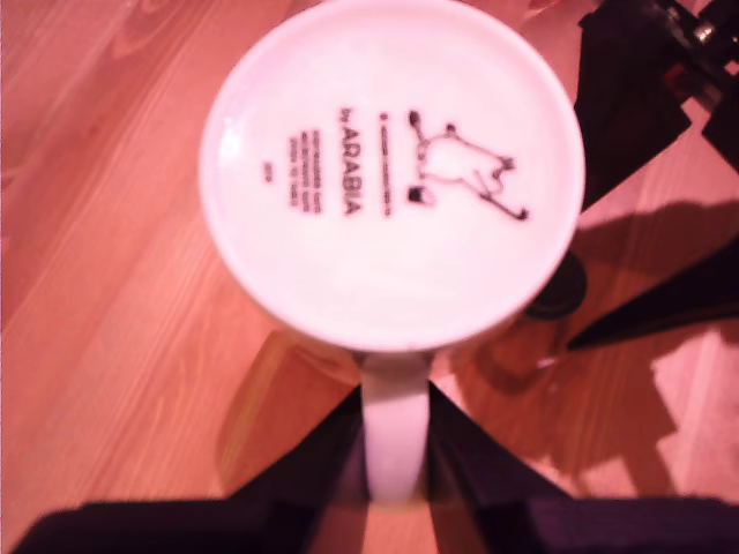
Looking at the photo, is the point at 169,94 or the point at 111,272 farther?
the point at 169,94

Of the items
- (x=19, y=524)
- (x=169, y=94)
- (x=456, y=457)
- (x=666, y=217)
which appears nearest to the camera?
(x=456, y=457)

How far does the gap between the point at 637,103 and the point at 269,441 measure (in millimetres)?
208

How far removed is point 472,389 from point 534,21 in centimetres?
23.0

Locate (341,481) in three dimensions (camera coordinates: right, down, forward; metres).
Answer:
(-0.007, 0.034, 0.090)

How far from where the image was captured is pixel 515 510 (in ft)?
0.201

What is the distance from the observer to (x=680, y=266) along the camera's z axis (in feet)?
0.885

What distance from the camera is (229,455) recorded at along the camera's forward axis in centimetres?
24.9

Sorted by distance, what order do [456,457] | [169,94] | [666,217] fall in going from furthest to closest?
1. [169,94]
2. [666,217]
3. [456,457]

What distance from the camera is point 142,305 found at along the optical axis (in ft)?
0.900

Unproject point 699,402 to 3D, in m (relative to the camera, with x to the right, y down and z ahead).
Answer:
(0.150, 0.054, 0.248)

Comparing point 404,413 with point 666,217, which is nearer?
point 404,413

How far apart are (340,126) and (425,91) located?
0.70 inches

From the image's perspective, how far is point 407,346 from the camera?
0.090 m

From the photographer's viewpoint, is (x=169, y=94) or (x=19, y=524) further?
(x=169, y=94)

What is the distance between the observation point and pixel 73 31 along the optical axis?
334mm

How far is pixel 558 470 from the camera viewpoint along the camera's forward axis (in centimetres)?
24.1

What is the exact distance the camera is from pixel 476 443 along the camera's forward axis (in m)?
0.097

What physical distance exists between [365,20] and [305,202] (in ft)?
0.127

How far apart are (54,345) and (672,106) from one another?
297 mm

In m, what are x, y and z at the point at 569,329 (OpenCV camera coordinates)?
(0.094, 0.021, 0.262)

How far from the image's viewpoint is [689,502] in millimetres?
57

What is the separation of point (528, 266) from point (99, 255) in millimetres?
262
